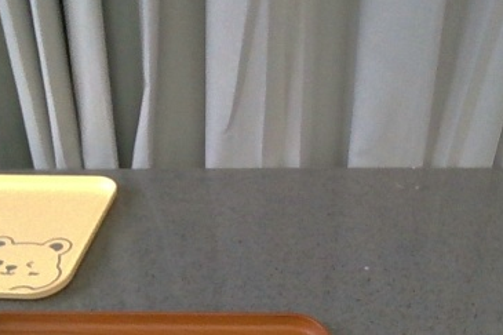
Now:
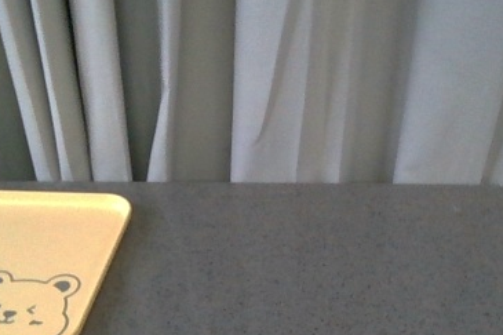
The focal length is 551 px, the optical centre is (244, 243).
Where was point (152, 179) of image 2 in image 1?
[136, 166]
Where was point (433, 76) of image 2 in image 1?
[374, 71]
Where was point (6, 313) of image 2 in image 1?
[8, 267]
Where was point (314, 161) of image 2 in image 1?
[277, 148]
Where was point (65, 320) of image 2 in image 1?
[58, 271]
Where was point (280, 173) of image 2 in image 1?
[248, 158]
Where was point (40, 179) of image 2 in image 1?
[37, 167]
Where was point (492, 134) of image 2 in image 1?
[428, 121]
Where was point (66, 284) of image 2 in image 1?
[60, 245]
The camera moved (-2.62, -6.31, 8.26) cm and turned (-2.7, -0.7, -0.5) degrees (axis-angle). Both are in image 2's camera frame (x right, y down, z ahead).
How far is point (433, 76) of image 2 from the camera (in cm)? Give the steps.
Same point in image 1: (374, 71)
Lens distortion: small
Without the rotation = (374, 71) rotated by (2.7, 0.7, 0.5) degrees = (385, 43)
Parallax in x = 385 - 433 = -48 px
Pixels from centre = 385 - 244 = 141 px
Depth = (focal length * move right - pixels from centre * move ahead) / parallax = (551 * (-2.62) - 141 * 8.26) / (-48) = (-1443.62 - 1164.66) / (-48) = -2608.28 / (-48) = 54.3 cm
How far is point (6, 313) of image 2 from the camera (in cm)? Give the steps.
Same point in image 1: (8, 267)
Lens distortion: small
Without the rotation = (8, 267) rotated by (2.7, 0.7, 0.5) degrees = (16, 239)
Parallax in y = 239 - 313 = -74 px
Pixels from centre = 239 - 243 = -4 px
Depth = (focal length * move down - pixels from centre * move ahead) / parallax = (551 * (-6.31) - (-4) * 8.26) / (-74) = (-3476.81 - (-33.04)) / (-74) = -3443.77 / (-74) = 46.5 cm
